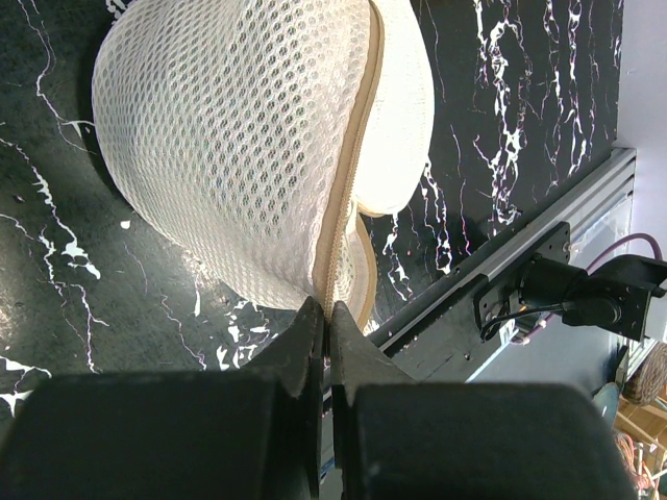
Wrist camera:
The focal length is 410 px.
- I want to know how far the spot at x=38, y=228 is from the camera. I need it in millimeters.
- 218 millimeters.
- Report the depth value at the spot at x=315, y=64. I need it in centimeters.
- 13.5 centimeters.
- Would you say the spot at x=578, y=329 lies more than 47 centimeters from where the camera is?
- Yes.
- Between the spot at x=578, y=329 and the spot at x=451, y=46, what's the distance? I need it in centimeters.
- 54.4 centimeters.
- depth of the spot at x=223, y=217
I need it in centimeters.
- 15.7 centimeters.
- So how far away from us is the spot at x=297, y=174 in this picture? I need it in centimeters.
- 13.3 centimeters.
